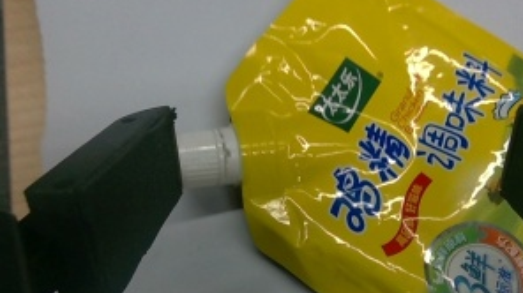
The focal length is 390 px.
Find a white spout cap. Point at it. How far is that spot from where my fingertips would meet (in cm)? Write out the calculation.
Where the fingertips would meet: pixel (334, 126), depth ≈ 10.8 cm
White spout cap: pixel (207, 159), depth ≈ 13.3 cm
Forward = object depth - fingertip depth = 13.3 - 10.8 = 2.5 cm
Right of the fingertips ≈ -4.3 cm
Down from the fingertips ≈ 1.0 cm
Distance = √(forward² + right² + down²) = √(2.5² + (-4.3)² + 1.0²) = 5.1 cm
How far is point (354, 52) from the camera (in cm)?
17.1
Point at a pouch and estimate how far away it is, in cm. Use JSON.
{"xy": [368, 150], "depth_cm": 15.4}
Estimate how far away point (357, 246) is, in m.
0.14
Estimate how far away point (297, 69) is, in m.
0.16
